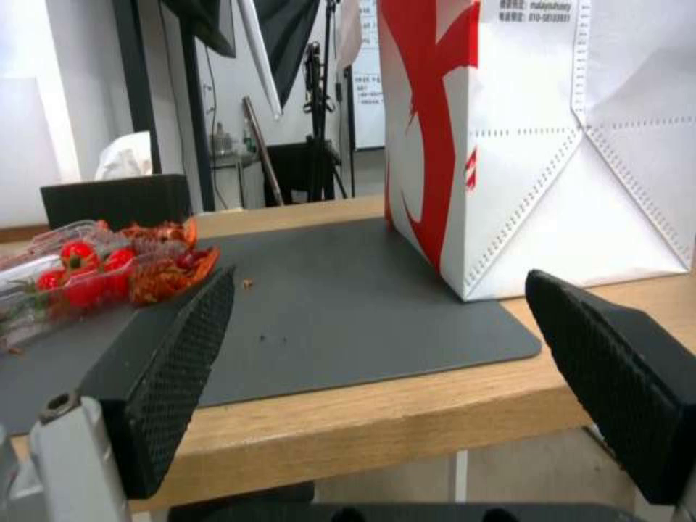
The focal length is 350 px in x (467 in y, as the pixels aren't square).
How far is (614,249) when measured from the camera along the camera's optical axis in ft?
0.841

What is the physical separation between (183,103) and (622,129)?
1.247 meters

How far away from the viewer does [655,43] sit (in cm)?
22.5

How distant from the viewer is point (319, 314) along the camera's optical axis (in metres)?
0.285

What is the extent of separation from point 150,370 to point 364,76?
103.68 inches

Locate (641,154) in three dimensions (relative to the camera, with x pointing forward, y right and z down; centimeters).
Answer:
(24.1, 20.1, -5.7)

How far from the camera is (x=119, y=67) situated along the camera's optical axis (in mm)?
900

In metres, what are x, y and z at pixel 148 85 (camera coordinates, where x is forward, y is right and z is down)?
(0.870, -0.499, -0.336)

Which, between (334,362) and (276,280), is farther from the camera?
(276,280)

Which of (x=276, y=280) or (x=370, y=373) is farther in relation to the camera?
(x=276, y=280)

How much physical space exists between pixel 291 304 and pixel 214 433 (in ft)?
0.443

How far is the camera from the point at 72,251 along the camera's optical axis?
0.336 metres

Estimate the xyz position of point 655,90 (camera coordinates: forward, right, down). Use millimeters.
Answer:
(231, 203, -87)

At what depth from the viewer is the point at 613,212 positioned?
0.249 m

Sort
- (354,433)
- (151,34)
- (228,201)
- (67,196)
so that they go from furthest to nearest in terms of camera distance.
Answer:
1. (228,201)
2. (151,34)
3. (67,196)
4. (354,433)

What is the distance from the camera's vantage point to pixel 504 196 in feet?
0.794

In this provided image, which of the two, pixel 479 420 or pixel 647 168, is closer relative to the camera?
pixel 479 420

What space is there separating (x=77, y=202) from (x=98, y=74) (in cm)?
31.6

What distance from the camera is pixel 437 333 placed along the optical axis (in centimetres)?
24.8

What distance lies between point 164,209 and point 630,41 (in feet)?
2.346

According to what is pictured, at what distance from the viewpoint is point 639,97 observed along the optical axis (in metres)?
0.232

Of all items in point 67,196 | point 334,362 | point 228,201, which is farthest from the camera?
point 228,201

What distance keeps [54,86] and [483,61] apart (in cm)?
84.9
